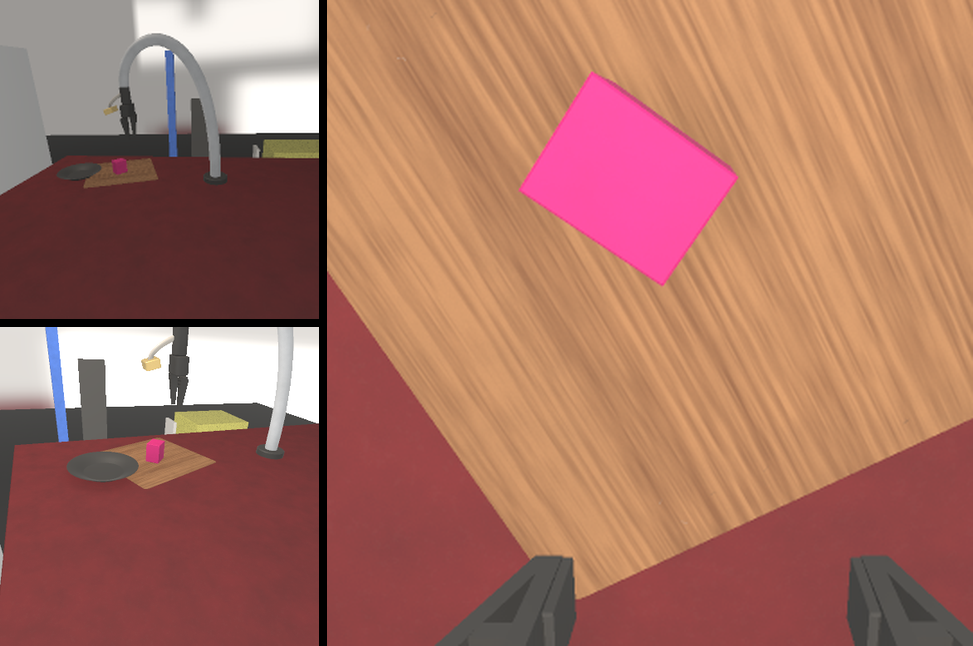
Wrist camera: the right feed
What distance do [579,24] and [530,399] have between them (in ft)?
0.472

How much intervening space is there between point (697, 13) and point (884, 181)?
9.1 centimetres

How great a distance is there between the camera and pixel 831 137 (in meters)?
0.240

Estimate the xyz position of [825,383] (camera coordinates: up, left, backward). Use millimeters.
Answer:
(-25, -72, -268)

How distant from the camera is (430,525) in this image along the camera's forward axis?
299 mm

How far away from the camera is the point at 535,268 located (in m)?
0.263

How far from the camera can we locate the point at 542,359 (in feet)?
0.898

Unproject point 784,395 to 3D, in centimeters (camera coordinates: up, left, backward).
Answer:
(-3.0, -5.5, -27.1)

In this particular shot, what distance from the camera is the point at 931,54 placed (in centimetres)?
23.0

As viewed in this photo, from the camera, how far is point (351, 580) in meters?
0.310

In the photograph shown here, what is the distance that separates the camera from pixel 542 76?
24.3 cm

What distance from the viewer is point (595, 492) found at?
289 mm

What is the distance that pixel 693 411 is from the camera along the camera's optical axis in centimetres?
27.6

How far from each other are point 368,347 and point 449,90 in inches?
4.13

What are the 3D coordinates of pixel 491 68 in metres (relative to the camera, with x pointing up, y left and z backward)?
(0.090, 0.055, -0.243)
